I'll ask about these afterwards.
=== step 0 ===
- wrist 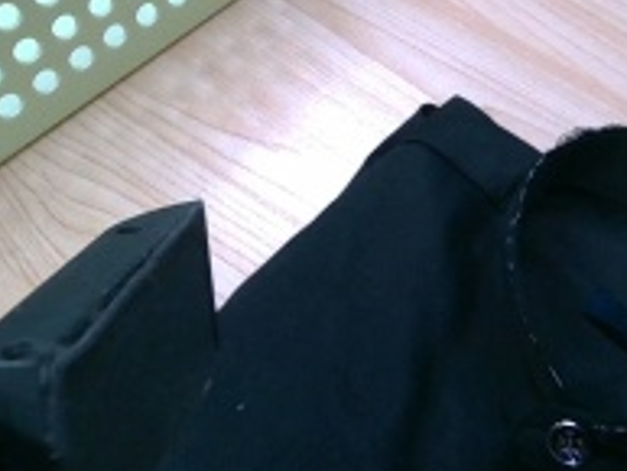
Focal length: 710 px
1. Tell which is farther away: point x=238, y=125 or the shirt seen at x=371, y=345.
Point x=238, y=125
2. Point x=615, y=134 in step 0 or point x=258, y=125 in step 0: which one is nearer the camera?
Point x=615, y=134 in step 0
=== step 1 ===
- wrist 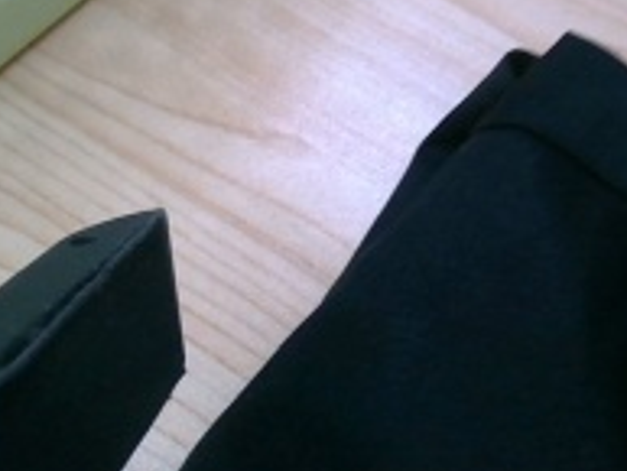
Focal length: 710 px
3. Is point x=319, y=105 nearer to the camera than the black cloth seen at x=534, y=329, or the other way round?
The black cloth seen at x=534, y=329
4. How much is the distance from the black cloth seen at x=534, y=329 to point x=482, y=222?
0.7 in
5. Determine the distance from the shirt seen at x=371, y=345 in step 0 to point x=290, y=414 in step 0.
1.1 in
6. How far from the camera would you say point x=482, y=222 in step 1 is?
4.4 in
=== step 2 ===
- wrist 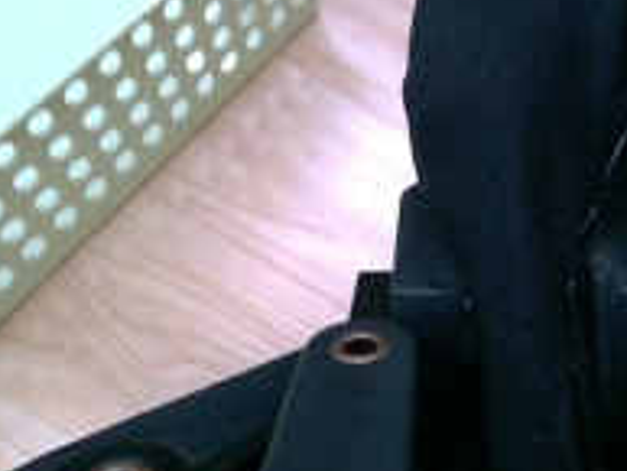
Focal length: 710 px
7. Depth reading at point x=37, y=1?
14.3 in
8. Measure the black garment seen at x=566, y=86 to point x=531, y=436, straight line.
1.6 in
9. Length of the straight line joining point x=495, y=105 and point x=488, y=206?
0.5 in
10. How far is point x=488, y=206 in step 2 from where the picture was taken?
3.0 in
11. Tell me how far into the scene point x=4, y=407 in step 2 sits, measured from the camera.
11.0 in
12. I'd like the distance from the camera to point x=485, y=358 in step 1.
4.1 in
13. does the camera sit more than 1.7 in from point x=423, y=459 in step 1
Yes
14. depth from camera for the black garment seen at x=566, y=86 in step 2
3.1 in
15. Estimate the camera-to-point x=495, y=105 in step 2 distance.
3.1 in
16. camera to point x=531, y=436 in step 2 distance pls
2.8 in
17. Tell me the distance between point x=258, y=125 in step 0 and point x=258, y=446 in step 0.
5.2 in
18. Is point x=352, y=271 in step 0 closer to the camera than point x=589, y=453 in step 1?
No
